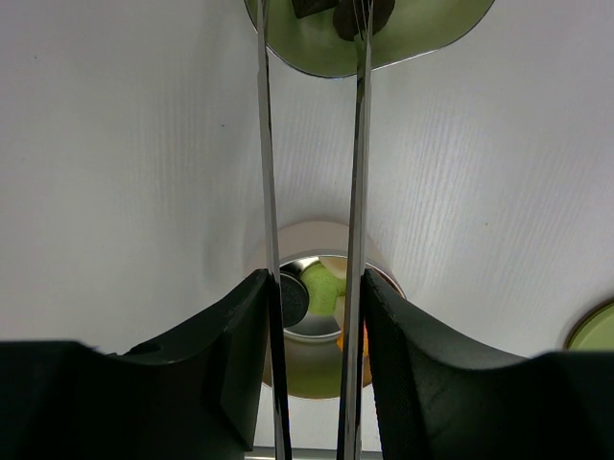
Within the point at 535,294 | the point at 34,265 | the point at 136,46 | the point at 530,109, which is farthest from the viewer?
the point at 535,294

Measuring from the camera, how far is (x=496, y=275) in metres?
0.309

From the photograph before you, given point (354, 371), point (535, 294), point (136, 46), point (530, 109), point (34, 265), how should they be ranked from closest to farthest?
1. point (354, 371)
2. point (136, 46)
3. point (530, 109)
4. point (34, 265)
5. point (535, 294)

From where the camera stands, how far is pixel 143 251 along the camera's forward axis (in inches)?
11.19

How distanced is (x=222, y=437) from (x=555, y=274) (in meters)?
0.323

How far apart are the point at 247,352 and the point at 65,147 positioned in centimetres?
22.9

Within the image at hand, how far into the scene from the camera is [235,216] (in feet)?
0.912

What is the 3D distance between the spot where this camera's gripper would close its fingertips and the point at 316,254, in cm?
7.4

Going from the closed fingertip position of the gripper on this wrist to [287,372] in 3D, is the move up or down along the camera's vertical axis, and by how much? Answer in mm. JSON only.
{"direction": "down", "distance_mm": 88}

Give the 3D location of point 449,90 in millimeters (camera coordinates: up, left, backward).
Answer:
(95, -93, -252)

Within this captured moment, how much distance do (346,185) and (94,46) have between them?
7.30 inches

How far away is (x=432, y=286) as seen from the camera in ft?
1.015

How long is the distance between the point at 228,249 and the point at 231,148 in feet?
0.255

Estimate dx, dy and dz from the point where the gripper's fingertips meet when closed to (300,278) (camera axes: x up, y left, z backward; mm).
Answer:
(-17, 9, -135)

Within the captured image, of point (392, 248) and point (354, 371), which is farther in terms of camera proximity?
point (392, 248)

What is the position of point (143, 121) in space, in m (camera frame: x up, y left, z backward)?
(0.073, 0.113, -0.249)

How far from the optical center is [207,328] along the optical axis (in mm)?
88

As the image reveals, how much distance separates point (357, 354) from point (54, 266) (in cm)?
26.4

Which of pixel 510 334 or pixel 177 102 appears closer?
pixel 177 102

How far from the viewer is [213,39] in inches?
9.16

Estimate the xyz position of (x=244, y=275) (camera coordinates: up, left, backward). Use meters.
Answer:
(-0.035, 0.053, -0.295)

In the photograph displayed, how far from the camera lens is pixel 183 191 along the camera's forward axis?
0.268 metres

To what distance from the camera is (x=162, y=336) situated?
85 millimetres

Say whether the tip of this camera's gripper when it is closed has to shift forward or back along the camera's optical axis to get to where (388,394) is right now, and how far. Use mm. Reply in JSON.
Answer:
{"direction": "back", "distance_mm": 53}

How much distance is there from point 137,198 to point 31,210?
0.255 feet

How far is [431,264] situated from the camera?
0.990ft

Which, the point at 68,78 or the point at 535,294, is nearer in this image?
the point at 68,78
